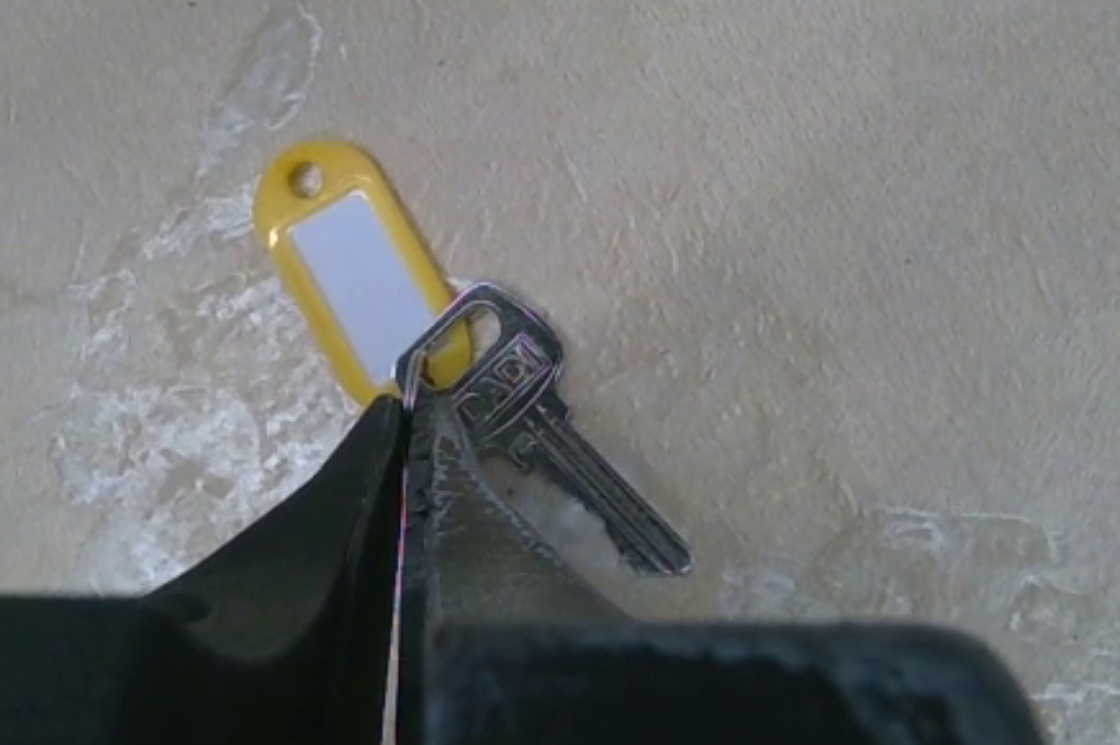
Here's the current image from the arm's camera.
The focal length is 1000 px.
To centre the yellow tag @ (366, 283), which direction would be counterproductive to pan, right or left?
right
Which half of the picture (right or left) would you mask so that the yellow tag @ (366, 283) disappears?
left
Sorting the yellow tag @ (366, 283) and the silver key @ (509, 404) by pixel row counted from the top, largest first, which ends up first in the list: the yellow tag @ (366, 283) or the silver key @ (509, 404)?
the silver key
